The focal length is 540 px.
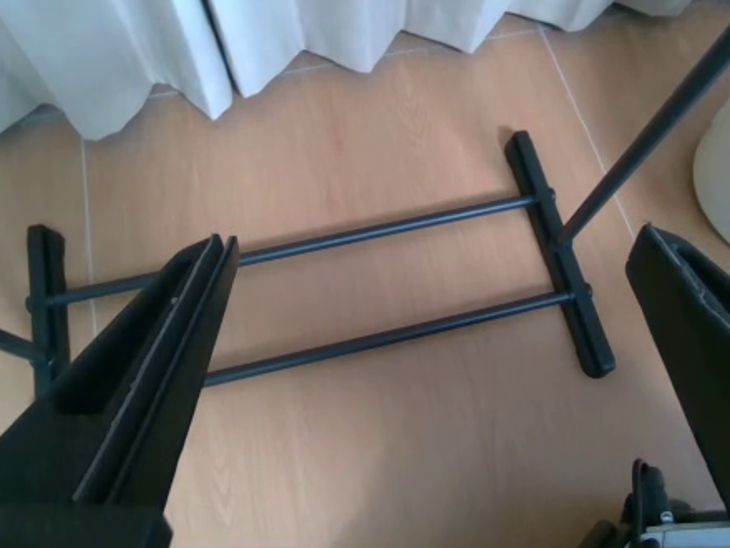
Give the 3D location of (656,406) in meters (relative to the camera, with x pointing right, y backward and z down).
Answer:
(0.414, -0.750, 0.187)

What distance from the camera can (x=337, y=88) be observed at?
36.65 inches

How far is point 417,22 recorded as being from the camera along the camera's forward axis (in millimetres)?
907

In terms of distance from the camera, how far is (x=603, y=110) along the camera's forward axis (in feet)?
3.03

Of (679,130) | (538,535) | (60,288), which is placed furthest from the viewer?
(679,130)

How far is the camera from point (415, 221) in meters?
0.83

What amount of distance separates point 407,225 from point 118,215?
44.1cm

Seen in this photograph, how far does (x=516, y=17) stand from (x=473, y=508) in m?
0.84

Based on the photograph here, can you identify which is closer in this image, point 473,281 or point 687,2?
point 473,281

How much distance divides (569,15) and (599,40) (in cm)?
10.6

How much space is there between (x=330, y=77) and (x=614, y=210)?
52.3 cm

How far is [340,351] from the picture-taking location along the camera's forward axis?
762 millimetres

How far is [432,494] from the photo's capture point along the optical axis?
2.341 ft

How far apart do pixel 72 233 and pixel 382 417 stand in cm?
53.9

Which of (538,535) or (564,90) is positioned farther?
(564,90)

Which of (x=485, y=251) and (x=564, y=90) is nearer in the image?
(x=485, y=251)

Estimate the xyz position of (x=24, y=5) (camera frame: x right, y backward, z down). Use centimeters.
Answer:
(-39.6, -64.8, -31.2)

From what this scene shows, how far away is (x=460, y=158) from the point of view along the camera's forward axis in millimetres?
886

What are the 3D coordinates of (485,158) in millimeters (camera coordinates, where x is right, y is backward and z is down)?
(198, -886, -191)

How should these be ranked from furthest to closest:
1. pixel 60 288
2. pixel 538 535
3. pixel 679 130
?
pixel 679 130 → pixel 60 288 → pixel 538 535

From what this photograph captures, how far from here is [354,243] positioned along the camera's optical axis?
0.83 m

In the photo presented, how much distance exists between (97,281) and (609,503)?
0.78m

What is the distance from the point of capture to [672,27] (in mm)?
990
